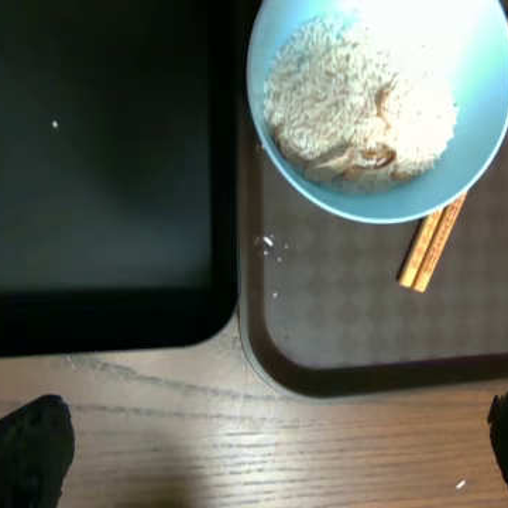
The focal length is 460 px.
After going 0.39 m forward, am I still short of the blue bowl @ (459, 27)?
nope
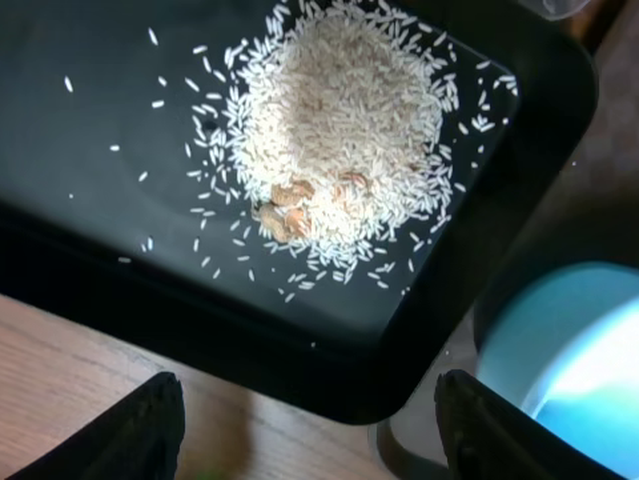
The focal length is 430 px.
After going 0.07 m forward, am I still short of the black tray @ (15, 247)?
yep
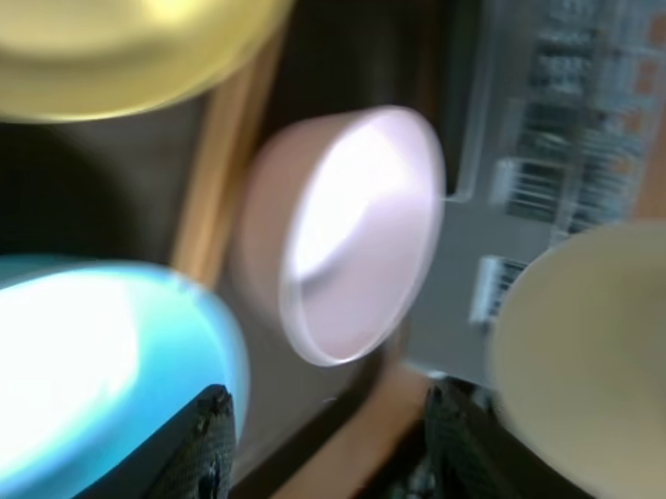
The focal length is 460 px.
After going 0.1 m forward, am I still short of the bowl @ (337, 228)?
yep
